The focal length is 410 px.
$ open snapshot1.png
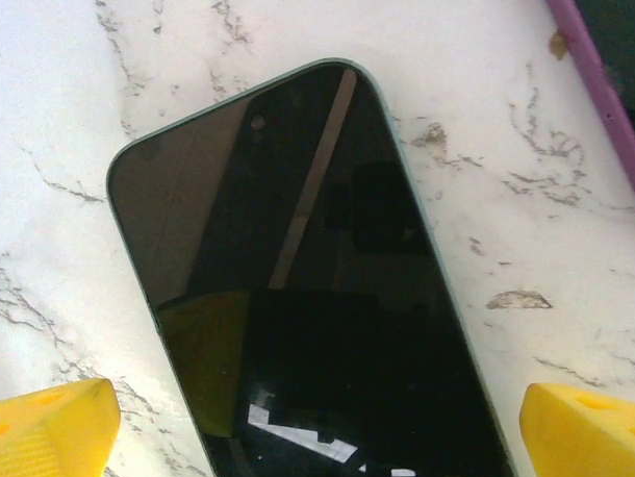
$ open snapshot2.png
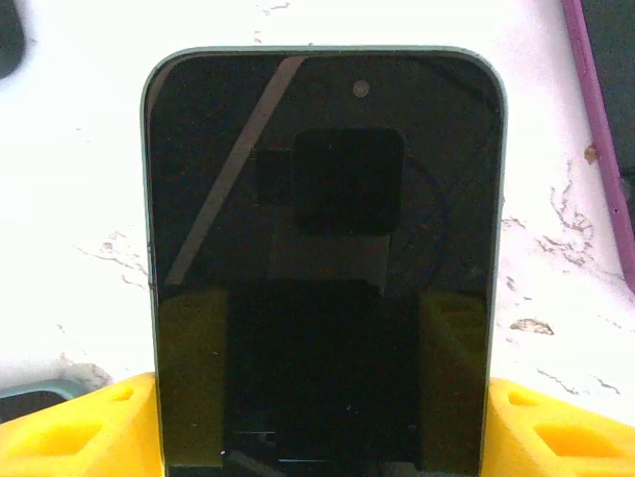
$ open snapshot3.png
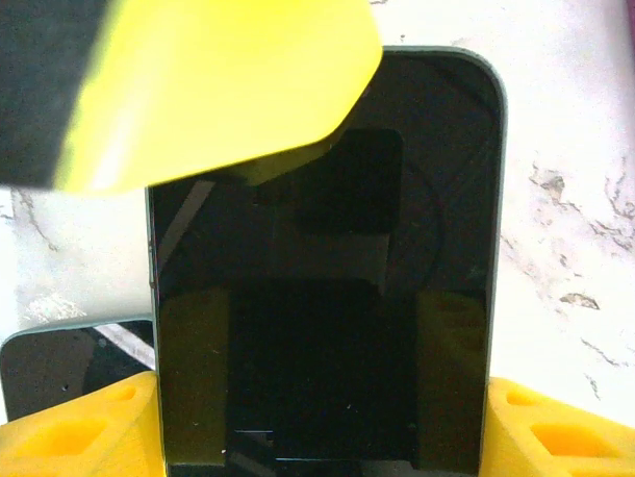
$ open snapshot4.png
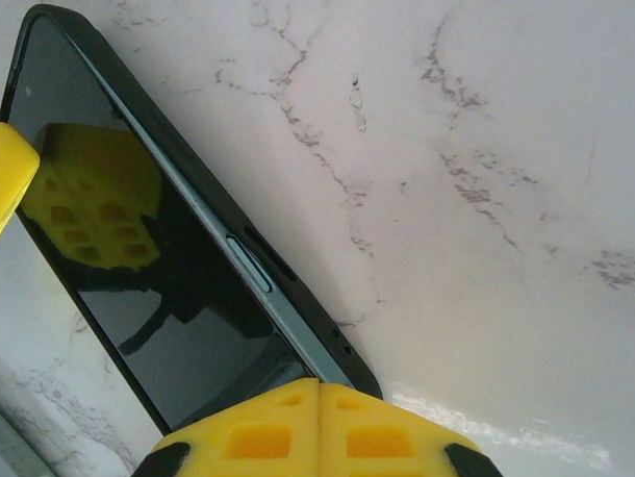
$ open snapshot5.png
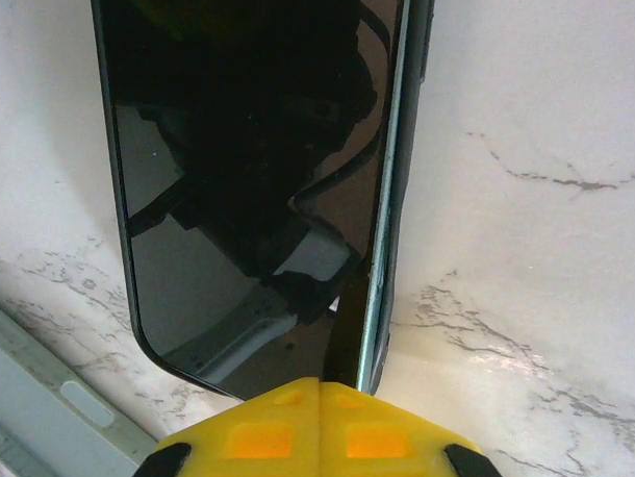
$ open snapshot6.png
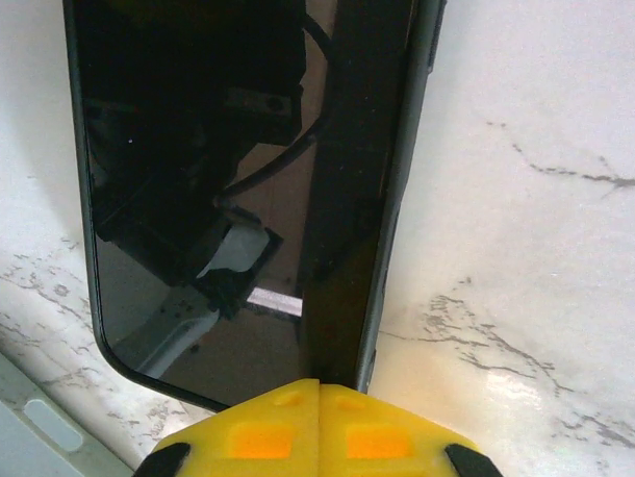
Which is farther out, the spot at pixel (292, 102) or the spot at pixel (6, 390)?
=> The spot at pixel (6, 390).
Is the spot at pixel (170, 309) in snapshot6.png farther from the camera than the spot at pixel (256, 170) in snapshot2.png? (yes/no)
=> Yes.
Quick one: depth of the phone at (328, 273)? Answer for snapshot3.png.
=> 3 inches.
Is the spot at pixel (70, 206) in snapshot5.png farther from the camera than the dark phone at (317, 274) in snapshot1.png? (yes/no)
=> Yes.
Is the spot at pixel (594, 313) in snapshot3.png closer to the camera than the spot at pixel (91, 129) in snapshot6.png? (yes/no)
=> No.
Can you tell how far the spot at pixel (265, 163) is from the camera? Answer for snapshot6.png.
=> 3 inches.
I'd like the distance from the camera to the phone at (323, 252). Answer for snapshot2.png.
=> 3 inches.
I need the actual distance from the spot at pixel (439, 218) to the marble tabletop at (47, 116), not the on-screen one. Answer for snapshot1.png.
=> 4 inches.
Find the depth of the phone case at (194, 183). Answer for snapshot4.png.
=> 4 inches.
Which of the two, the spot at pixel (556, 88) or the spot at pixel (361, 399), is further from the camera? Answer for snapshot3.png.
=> The spot at pixel (556, 88).
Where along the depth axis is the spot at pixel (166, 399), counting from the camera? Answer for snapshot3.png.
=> 3 inches.
